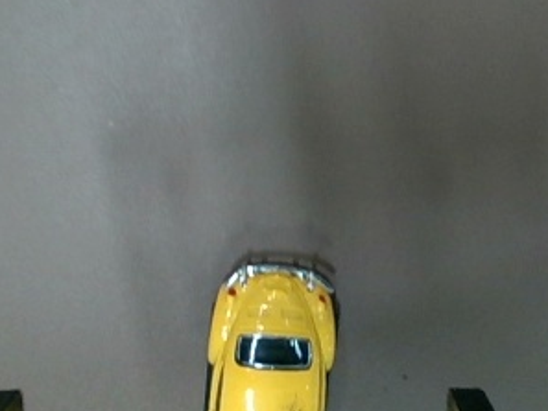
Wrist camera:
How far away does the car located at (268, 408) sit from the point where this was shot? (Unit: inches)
Maybe 9.2 in.

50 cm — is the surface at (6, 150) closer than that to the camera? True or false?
true

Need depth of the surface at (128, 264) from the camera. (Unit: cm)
25.6 cm.

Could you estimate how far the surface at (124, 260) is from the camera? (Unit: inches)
The surface at (124, 260) sits about 10.1 in away.

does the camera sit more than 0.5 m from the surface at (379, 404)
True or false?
false

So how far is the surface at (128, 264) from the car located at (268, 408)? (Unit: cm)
approx 7.0 cm

